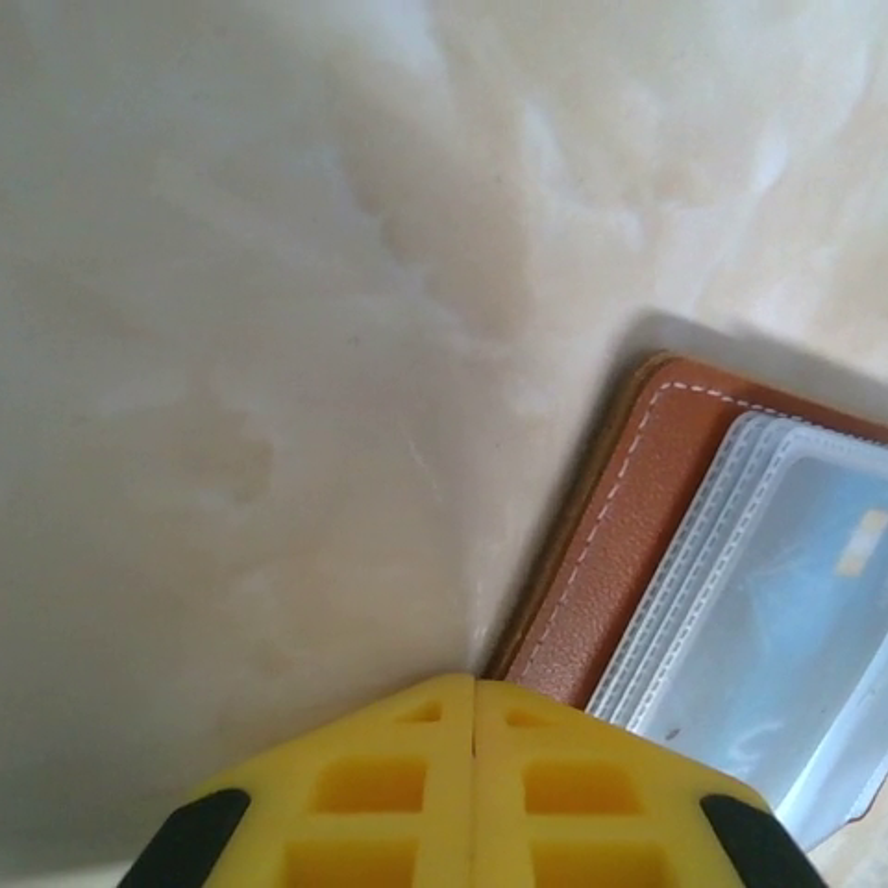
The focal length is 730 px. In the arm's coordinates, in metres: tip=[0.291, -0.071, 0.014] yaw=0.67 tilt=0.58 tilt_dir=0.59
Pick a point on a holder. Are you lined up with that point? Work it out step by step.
Holder: pixel (629, 539)
Spot straight below the gripper: (462, 700)
Gap right in the image: about 0.020 m
Gap up in the image: about 0.022 m
Image right, in the arm's axes = (cos(yaw), sin(yaw)) = (cos(0.67), sin(0.67)) = (0.784, 0.621)
Image up, in the arm's axes = (-sin(yaw), cos(yaw)) = (-0.621, 0.784)
Move = gap right * image right + gap up * image up = 0.020 * (0.784, 0.621) + 0.022 * (-0.621, 0.784) = (0.002, 0.030) m
Goal = tip + move = (0.291, -0.071) + (0.002, 0.030) = (0.293, -0.041) m
Length of the move = sqrt(0.002^2 + 0.030^2) = 0.030 m
Lined up (within 0.02 m)? 0.030 >= 0.02, so no
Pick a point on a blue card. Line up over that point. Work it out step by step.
Blue card: pixel (811, 596)
Spot straight below the gripper: (462, 700)
Gap right in the image: about 0.054 m
Gap up in the image: about 0.003 m
Image right, in the arm's axes = (cos(yaw), sin(yaw)) = (cos(0.67), sin(0.67)) = (0.784, 0.621)
Image up, in the arm's axes = (-sin(yaw), cos(yaw)) = (-0.621, 0.784)
Move = gap right * image right + gap up * image up = 0.054 * (0.784, 0.621) + 0.003 * (-0.621, 0.784) = (0.040, 0.036) m
Goal = tip + move = (0.291, -0.071) + (0.040, 0.036) = (0.331, -0.035) m
Length of the move = sqrt(0.040^2 + 0.036^2) = 0.054 m
Lined up before the move (within 0.02 m)? 0.054 >= 0.02, so no
